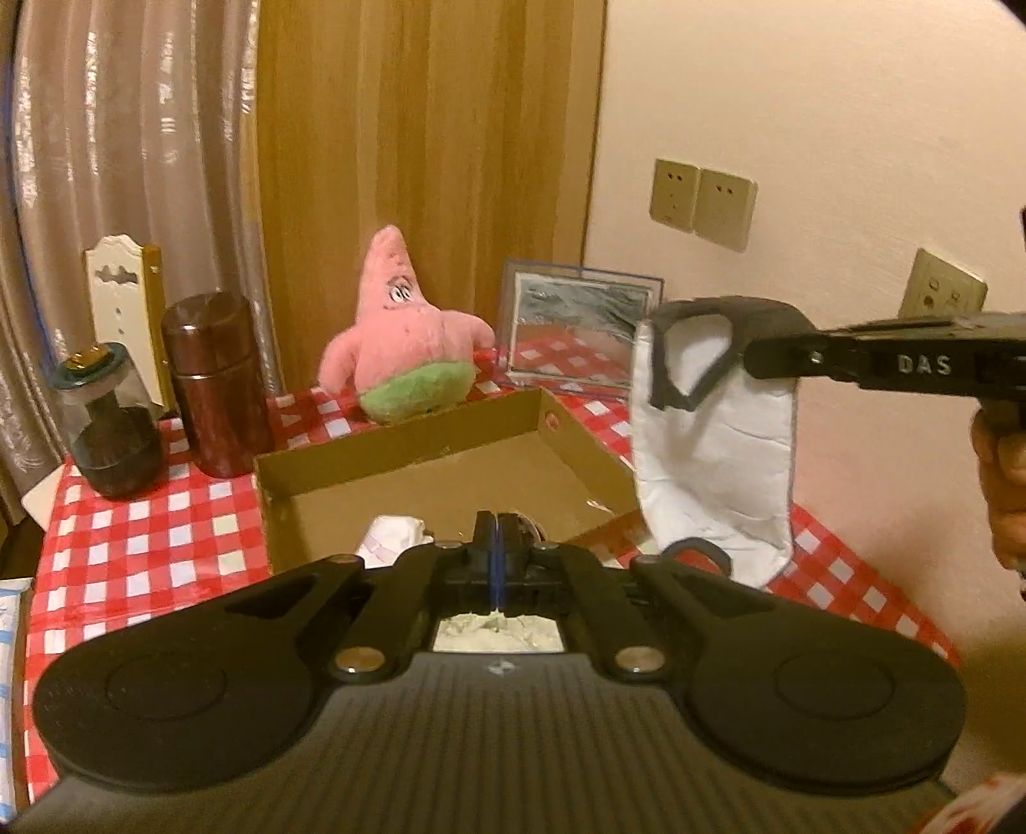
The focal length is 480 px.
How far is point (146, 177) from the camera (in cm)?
96.6
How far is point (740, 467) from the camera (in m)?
0.224
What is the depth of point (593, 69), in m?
0.598
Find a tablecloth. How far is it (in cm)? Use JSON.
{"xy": [161, 546], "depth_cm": 39.0}
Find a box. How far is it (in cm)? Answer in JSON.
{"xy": [443, 475], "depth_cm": 52.0}
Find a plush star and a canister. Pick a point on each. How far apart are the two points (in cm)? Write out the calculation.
Plush star: at (401, 334), depth: about 54.0 cm
Canister: at (215, 385), depth: about 44.2 cm
Gap in the image plane: about 19.7 cm
Depth gap = 54.0 - 44.2 = 9.8 cm
Straight-line distance = sqrt(gap in the image plane^2 + depth gap^2) = sqrt(19.7^2 + 9.8^2) = 22.0 cm
